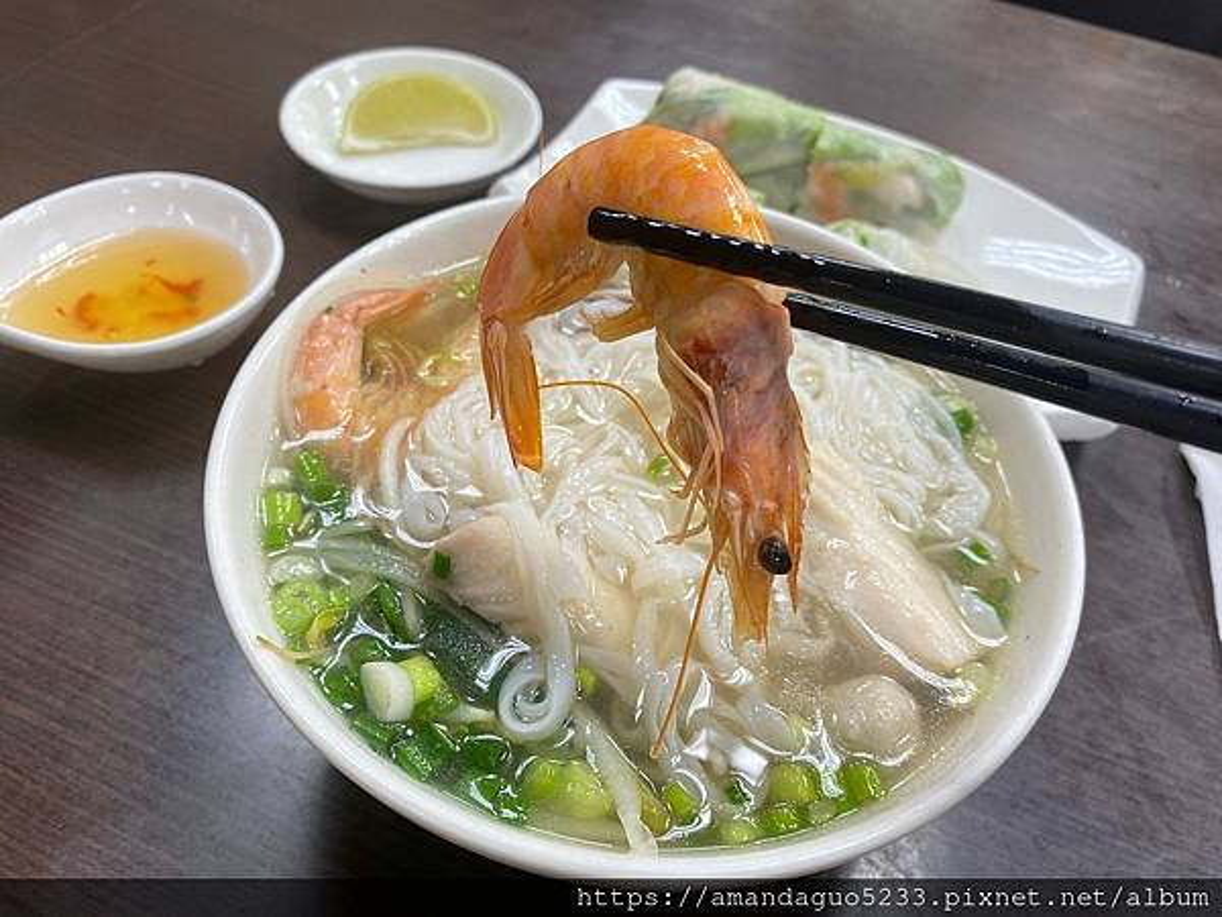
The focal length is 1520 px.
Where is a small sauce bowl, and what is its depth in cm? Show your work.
Location: (418, 162)
Endpoints: (280, 123), (540, 129)
Apparent size = √((540 − 280)² + (129 − 123)²) = 260 px
Actual size ≈ 8.0 cm
Depth = focal length × actual size / apparent size = 1520 × 8.0 / 260 = 46.8 cm
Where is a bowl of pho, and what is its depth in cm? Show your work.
Location: (601, 589)
Endpoints: (210, 486), (1060, 675)
Apparent size = √((1060 − 210)² + (675 − 486)²) = 871 px
Actual size ≈ 17.5 cm
Depth = focal length × actual size / apparent size = 1520 × 17.5 / 871 = 30.5 cm
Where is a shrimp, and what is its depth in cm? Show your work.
Location: (691, 345)
Endpoints: (569, 157), (793, 594)
Apparent size = √((793 − 569)² + (594 − 157)²) = 491 px
Actual size ≈ 8.6 cm
Depth = focal length × actual size / apparent size = 1520 × 8.6 / 491 = 26.6 cm
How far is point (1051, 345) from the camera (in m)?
0.25
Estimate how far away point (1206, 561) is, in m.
0.37
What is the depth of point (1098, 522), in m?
0.38
